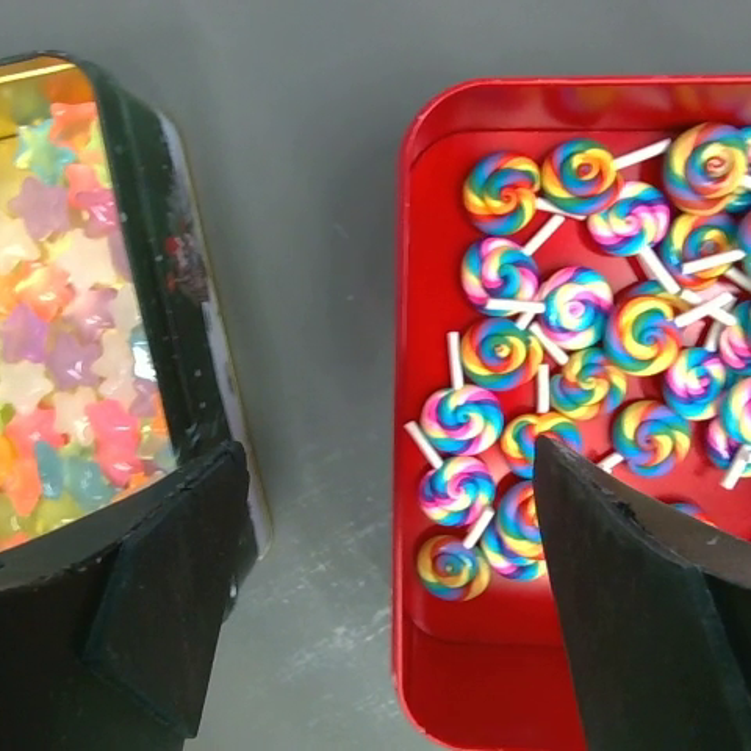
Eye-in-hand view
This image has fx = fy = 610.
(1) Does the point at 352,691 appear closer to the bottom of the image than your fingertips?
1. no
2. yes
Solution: 2
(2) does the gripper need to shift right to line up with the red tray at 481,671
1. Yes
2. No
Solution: 1
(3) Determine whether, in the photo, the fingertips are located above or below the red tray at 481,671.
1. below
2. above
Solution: 2
